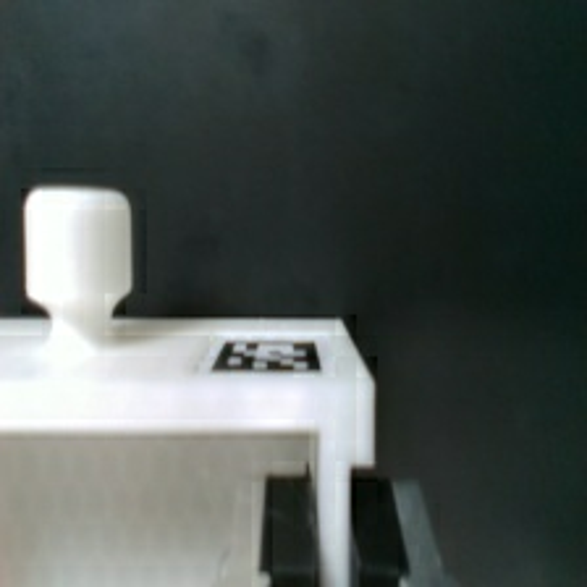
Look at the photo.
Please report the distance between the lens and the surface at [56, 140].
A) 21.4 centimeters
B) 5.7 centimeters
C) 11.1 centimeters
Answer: C
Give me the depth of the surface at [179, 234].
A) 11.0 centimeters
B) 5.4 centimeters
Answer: A
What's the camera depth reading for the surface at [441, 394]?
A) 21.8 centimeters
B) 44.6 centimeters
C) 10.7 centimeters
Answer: C
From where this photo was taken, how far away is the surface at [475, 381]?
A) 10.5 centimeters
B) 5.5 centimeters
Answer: A
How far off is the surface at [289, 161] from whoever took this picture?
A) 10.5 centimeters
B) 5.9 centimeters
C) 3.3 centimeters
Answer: A
